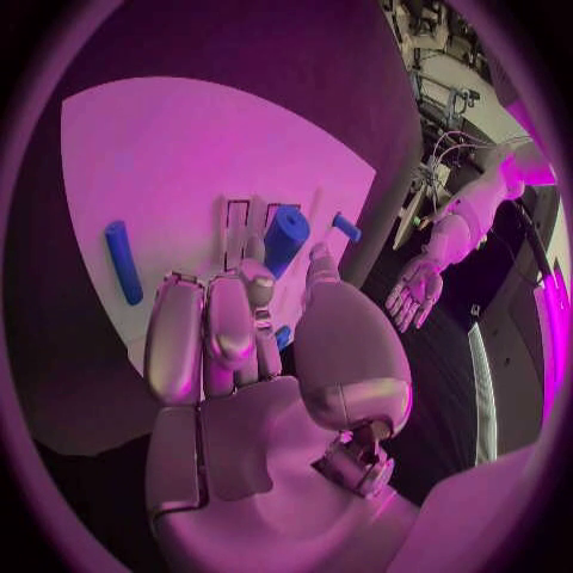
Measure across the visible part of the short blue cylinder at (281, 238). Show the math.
Physical size: about 2.9 cm
Edges: (266, 231), (299, 248)
Size in pixels = sqrt((299 - 266)^2 + (248 - 231)^2) = 37 px
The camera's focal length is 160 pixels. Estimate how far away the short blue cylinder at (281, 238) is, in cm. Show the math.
Distance from the camera = focal length * physical size / size in pixels = 160 * 2.9 / 37 = 12.5 cm
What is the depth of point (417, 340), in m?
0.912
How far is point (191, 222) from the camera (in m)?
0.100
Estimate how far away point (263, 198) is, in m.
0.127
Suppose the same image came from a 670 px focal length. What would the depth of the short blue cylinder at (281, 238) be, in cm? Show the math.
Distance from the camera = focal length * physical size / size in pixels = 670 * 2.9 / 37 = 52.5 cm
